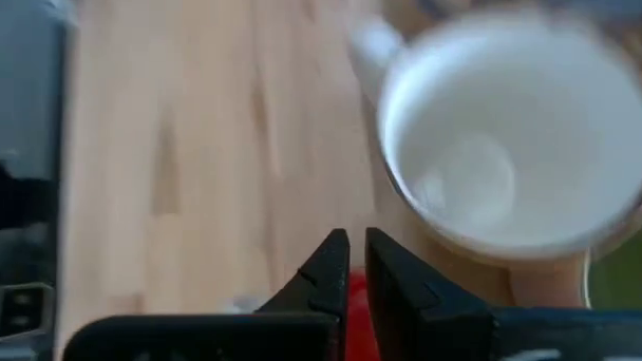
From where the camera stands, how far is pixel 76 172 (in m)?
0.35

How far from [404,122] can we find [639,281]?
185mm

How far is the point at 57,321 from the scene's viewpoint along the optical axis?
0.33m

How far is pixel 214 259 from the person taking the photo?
0.30 m

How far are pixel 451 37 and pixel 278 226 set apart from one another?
0.696ft

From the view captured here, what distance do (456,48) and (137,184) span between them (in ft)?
1.03

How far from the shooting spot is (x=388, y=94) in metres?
0.13

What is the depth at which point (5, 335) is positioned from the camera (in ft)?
0.94

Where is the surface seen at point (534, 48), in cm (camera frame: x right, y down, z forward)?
(7.6, -4.7, 12.0)

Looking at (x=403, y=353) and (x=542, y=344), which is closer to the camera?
(x=542, y=344)

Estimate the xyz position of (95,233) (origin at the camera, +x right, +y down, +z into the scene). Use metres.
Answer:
(-0.221, 0.052, 0.334)

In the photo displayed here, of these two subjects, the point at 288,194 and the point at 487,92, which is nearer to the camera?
the point at 487,92

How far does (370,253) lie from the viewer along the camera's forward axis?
0.09 m

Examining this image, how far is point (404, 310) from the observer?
65 mm

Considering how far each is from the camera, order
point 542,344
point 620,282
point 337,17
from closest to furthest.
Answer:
point 542,344 < point 620,282 < point 337,17

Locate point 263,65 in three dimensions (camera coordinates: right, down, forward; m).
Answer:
(-0.055, -0.110, 0.328)

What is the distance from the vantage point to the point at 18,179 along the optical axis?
364mm

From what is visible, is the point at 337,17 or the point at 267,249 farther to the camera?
the point at 337,17

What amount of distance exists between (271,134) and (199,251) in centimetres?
12.4

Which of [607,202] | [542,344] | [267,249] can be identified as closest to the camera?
[542,344]

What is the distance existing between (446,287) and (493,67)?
0.310ft

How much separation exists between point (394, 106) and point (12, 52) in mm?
493

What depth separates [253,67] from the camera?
12.99 inches
